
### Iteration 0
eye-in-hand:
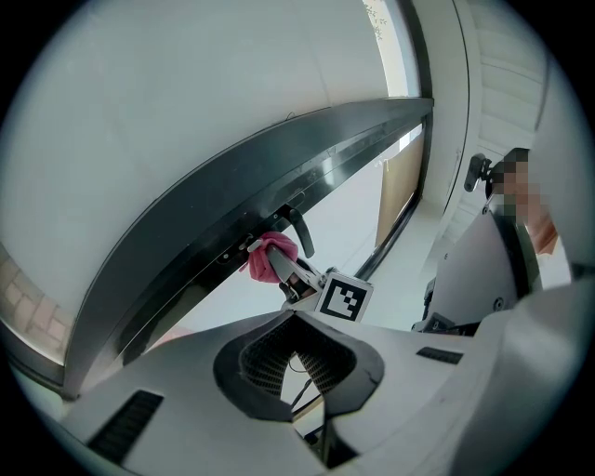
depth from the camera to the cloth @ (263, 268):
9.8 in.
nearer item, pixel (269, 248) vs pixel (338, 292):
Pixel (338, 292).
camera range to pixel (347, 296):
7.3 in.
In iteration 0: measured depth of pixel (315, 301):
7.8 in.

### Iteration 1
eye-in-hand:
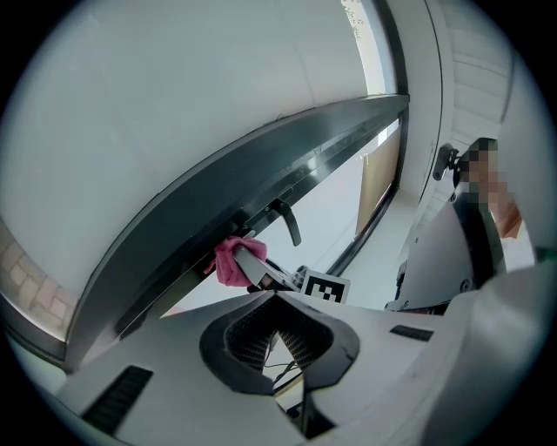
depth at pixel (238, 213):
7.5 in.
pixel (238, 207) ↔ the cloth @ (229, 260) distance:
3.8 in.
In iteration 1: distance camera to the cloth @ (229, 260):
8.5 in.
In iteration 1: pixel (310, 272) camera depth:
7.0 in.
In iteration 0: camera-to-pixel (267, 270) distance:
9.7 in.
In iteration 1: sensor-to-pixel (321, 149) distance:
8.9 in.
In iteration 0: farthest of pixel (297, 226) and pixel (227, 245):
Pixel (297, 226).
